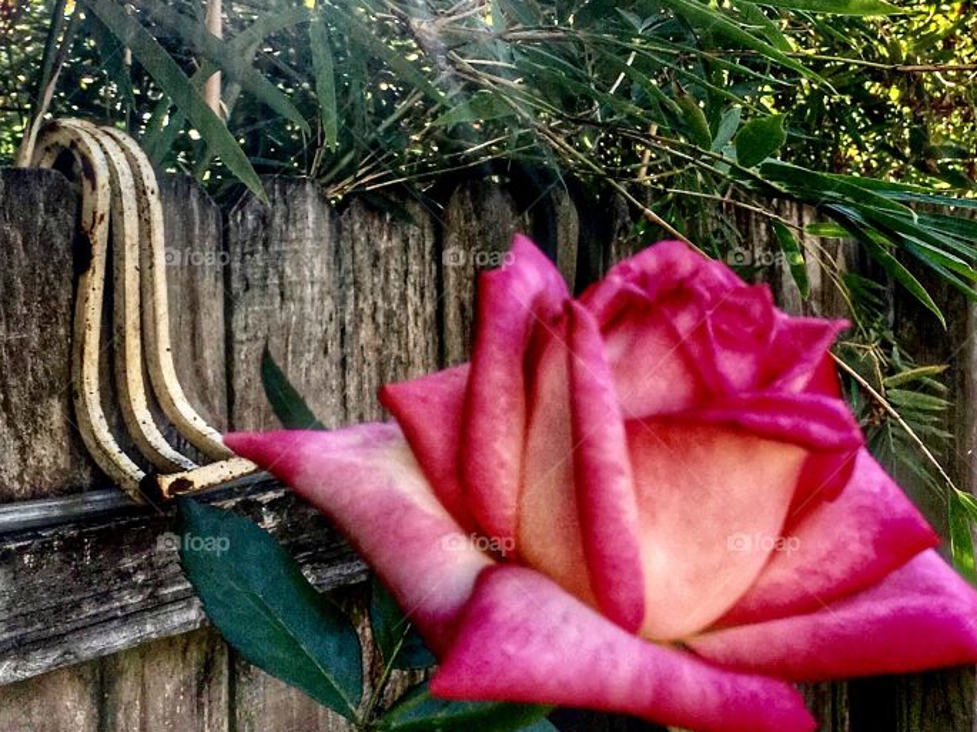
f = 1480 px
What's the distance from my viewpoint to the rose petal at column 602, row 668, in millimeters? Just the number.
199
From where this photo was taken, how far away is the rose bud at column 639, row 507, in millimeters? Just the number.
213
